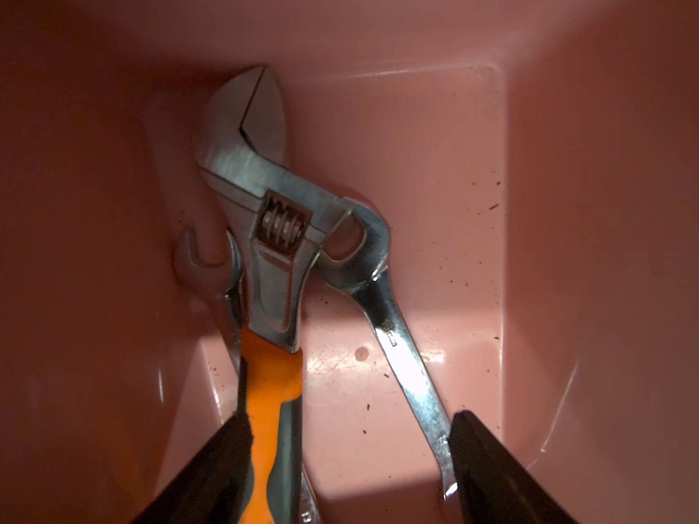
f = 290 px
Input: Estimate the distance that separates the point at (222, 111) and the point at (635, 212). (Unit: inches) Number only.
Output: 4.8
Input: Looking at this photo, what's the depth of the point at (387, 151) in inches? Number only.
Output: 4.6
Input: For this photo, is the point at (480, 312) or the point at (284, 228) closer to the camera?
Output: point at (284, 228)
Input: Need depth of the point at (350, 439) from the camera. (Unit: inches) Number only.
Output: 5.6
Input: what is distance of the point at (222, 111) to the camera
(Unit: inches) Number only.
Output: 3.8
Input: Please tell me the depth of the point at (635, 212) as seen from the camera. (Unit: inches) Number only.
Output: 3.0
